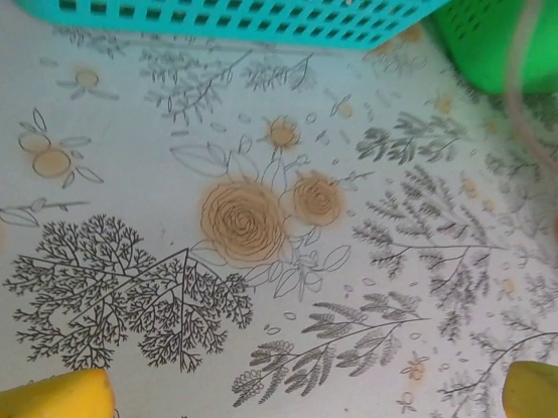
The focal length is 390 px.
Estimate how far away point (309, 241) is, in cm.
18.9
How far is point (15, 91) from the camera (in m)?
0.15
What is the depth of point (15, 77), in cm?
15.1
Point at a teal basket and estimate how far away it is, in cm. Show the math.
Location: (339, 24)
Opposite edges: (60, 24), (412, 24)
Size in pixels = 412 - 60 = 352 px
Real size ≈ 17.5 cm
Depth = focal length × real size / size in pixels = 390 × 17.5 / 352 = 19.4 cm
